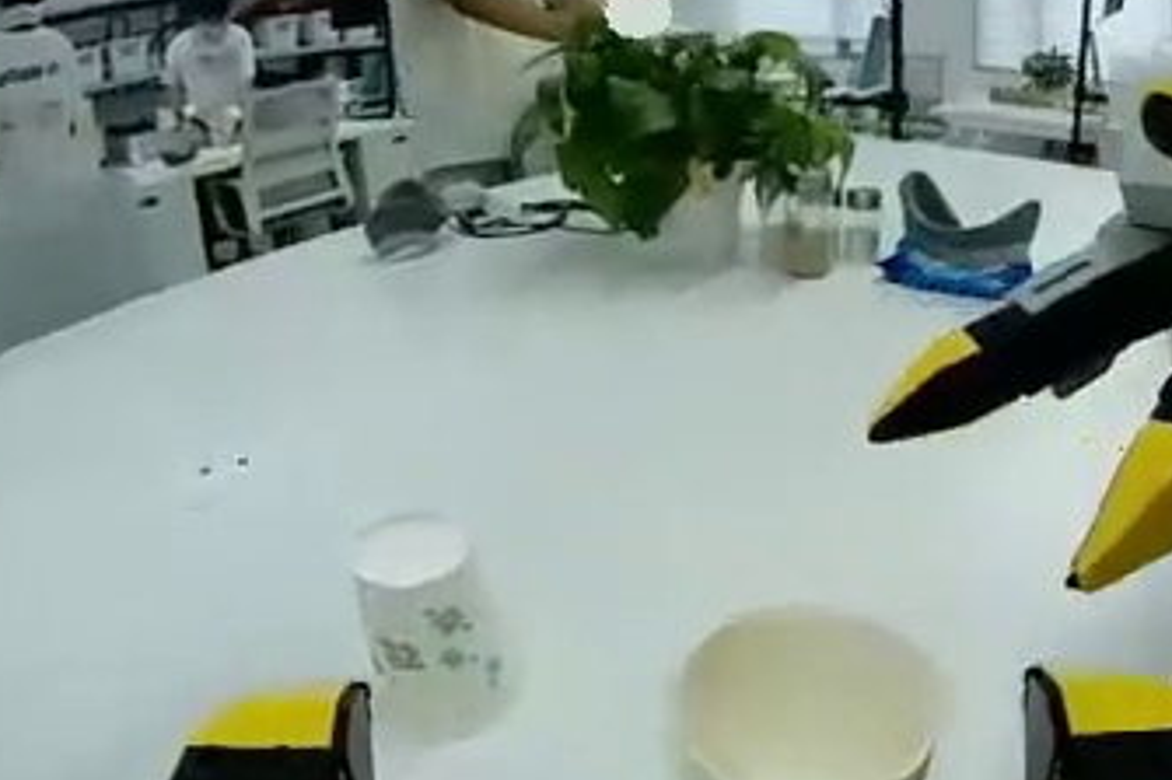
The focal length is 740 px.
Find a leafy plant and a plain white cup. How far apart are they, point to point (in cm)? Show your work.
Leafy plant: at (648, 120), depth ≈ 74.2 cm
Plain white cup: at (439, 645), depth ≈ 26.6 cm
Difference across the image ≈ 35.1 cm
Depth difference = 74.2 - 26.6 = 47.6 cm
Straight-line distance = √(difference across the image² + depth difference²) = √(35.1² + 47.6²) = 59.1 cm
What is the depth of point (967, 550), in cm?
39.2
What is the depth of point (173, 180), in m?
2.22
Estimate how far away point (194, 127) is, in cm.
308.3
